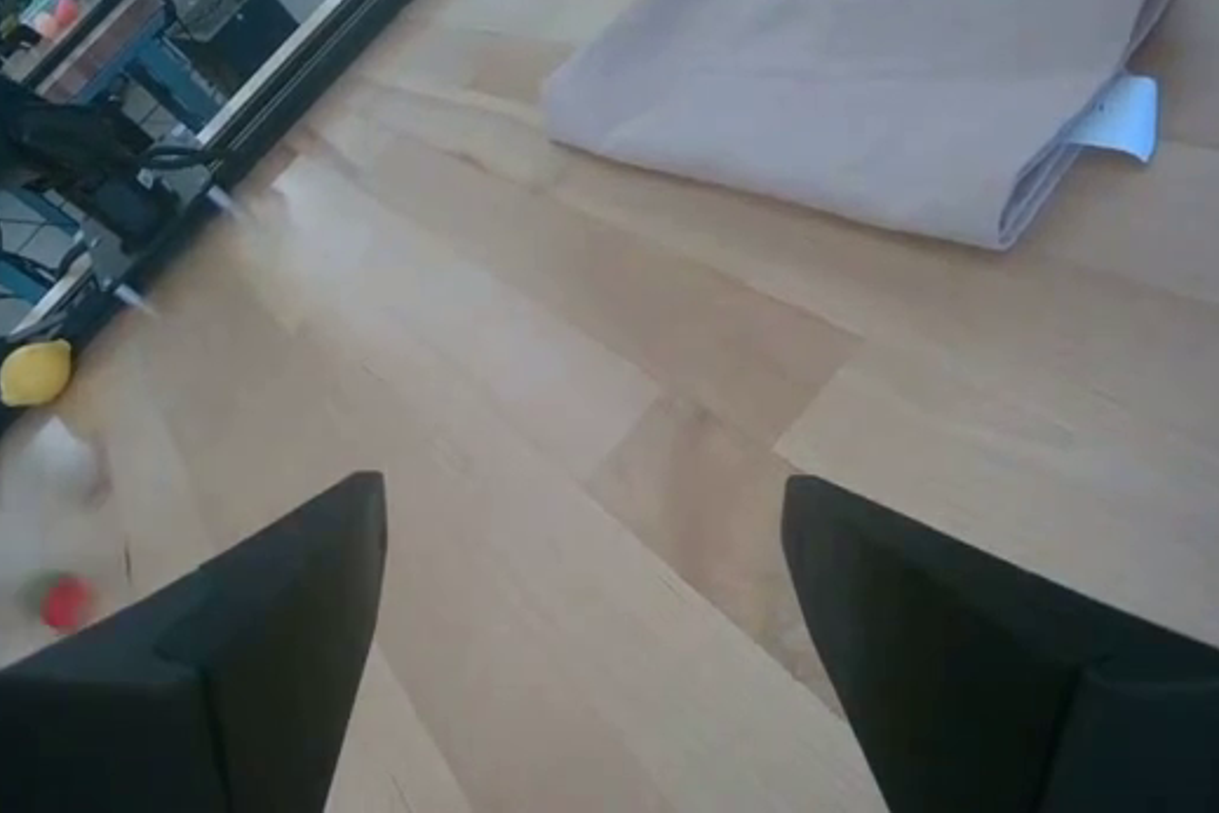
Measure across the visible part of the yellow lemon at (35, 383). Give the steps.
True size ≈ 4.7 cm
Edges: (35, 344), (35, 405)
Size in pixels = 405 - 344 = 61 px
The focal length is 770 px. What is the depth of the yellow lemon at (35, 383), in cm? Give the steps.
Distance = focal length × true size / size in pixels = 770 × 4.7 / 61 = 59.3 cm
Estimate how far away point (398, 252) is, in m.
0.433
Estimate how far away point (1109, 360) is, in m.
0.198
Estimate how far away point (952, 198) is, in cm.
23.5
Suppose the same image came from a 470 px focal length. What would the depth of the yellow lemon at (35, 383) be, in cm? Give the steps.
Distance = focal length × true size / size in pixels = 470 × 4.7 / 61 = 36.2 cm
